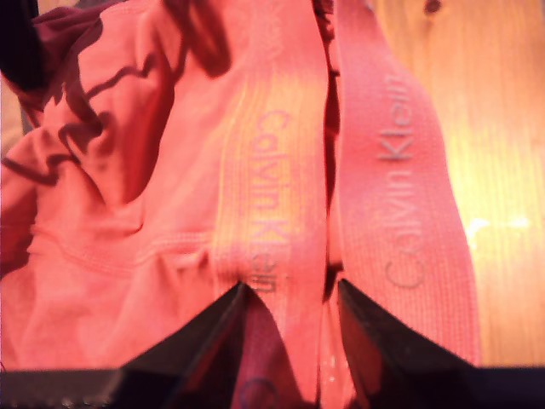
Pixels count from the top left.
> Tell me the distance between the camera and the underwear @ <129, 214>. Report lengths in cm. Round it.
approx. 18 centimetres
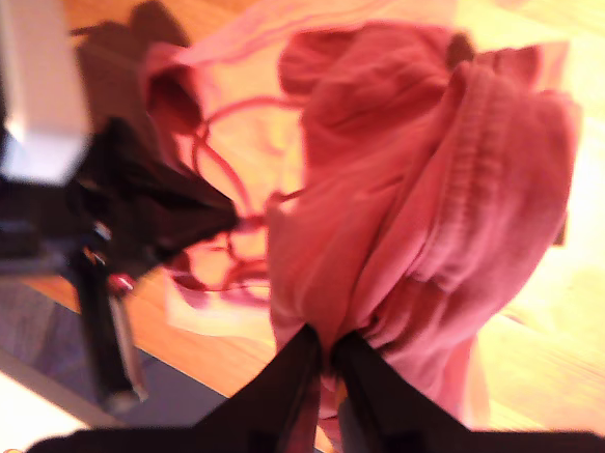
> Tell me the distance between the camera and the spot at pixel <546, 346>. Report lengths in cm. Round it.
approx. 25 centimetres
